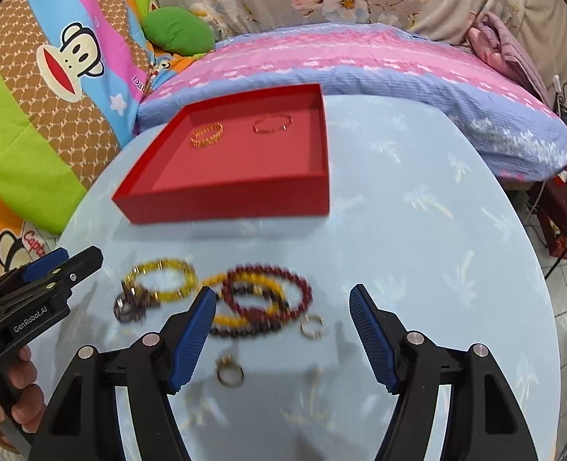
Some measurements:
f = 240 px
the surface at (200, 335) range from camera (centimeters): 9
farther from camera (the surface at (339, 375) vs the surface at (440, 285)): surface at (440, 285)
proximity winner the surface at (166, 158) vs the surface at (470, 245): surface at (470, 245)
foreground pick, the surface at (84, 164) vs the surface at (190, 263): surface at (190, 263)
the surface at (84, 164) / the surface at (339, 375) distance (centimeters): 53
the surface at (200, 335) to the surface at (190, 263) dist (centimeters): 14
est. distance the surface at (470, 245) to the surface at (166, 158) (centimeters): 40
